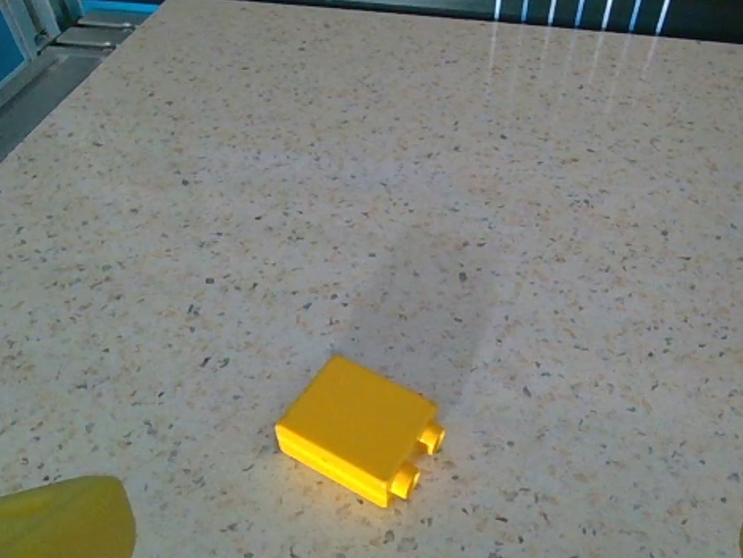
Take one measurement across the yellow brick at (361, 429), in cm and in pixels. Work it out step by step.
Real size ≈ 3.4 cm
Opposite edges: (332, 480), (390, 381)
Size in the image = √((390 − 332)² + (480 − 381)²) = 115 px
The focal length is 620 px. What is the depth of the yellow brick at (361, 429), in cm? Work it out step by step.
Distance = focal length × real size ÷ size in the image = 620 × 3.4 ÷ 115 = 18.3 cm
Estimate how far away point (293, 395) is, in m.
0.21
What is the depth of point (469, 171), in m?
0.30
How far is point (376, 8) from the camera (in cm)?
42.9
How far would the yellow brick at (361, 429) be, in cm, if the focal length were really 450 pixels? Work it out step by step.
Distance = focal length × real size ÷ size in the image = 450 × 3.4 ÷ 115 = 13.3 cm
